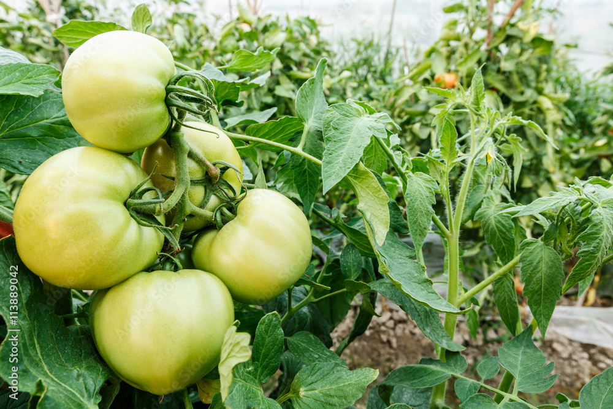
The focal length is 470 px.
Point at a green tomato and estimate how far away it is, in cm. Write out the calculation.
Pixel: (84, 220)
Endpoints: (56, 155), (111, 285)
Size in pixels = sqrt((111 - 56)**2 + (285 - 155)**2) = 141 px
True size ~ 7.4 cm
Depth = focal length * true size / size in pixels = 470 * 7.4 / 141 = 24.7 cm
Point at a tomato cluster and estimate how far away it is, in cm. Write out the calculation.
Pixel: (131, 244)
Endpoints: (84, 43), (209, 370)
Size in pixels = sqrt((209 - 84)**2 + (370 - 43)**2) = 350 px
True size ~ 19.0 cm
Depth = focal length * true size / size in pixels = 470 * 19.0 / 350 = 25.5 cm
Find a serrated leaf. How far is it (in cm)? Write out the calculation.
Pixel: (541, 280)
Endpoints: (536, 240), (544, 336)
Size in pixels = sqrt((544 - 536)**2 + (336 - 240)**2) = 96 px
True size ~ 6.6 cm
Depth = focal length * true size / size in pixels = 470 * 6.6 / 96 = 32.3 cm
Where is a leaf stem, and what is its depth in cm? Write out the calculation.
Pixel: (273, 145)
Endpoints: (222, 130), (320, 160)
Size in pixels = sqrt((320 - 222)**2 + (160 - 130)**2) = 102 px
True size ~ 7.1 cm
Depth = focal length * true size / size in pixels = 470 * 7.1 / 102 = 32.7 cm
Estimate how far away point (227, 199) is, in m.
0.301
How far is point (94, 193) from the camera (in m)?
0.249
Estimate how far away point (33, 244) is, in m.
0.244
